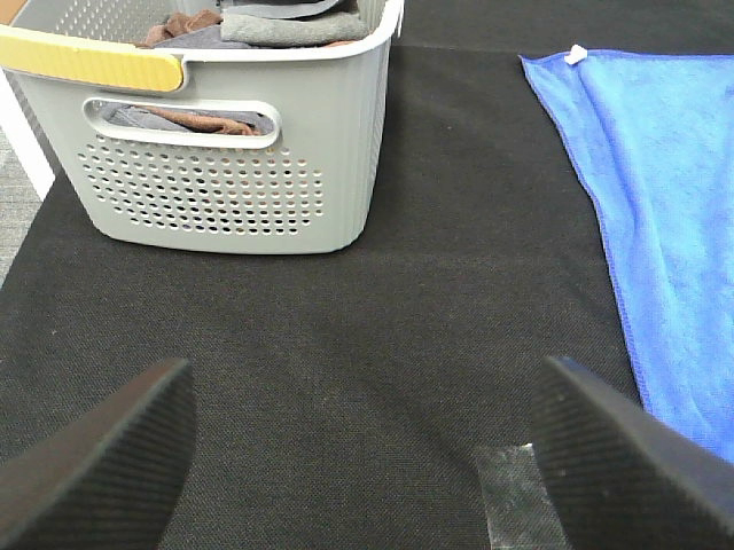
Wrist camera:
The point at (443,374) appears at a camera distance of 16 inches.
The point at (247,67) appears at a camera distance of 13 inches.
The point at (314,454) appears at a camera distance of 14 inches.
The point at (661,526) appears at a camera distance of 3 inches.
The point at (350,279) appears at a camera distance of 18 inches.
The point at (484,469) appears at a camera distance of 14 inches.
